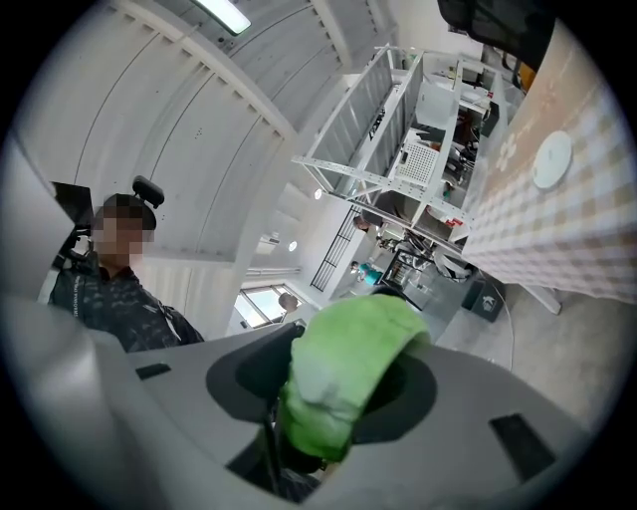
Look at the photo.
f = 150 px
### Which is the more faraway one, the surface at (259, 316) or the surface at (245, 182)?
It's the surface at (259, 316).

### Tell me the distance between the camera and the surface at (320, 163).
It's roughly 0.95 metres from the lens.

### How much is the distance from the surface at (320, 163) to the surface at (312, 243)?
About 6.75 metres, straight-line.

